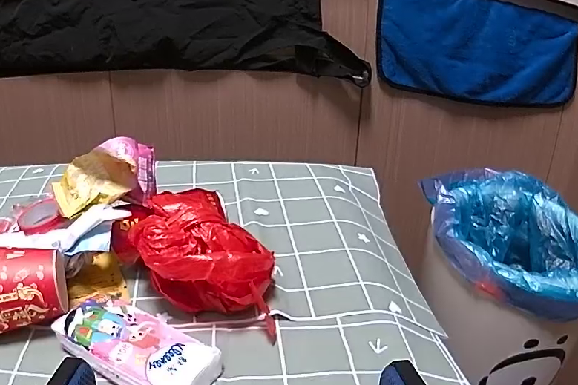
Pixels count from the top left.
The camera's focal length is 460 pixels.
- Which would take fewer copies to span the length of a table: the blue towel located at (458, 46) or the red plastic bag located at (203, 260)?
- the blue towel
- To keep the blue towel located at (458, 46) in view, which half of the photo should you cover, the left or right?
- left
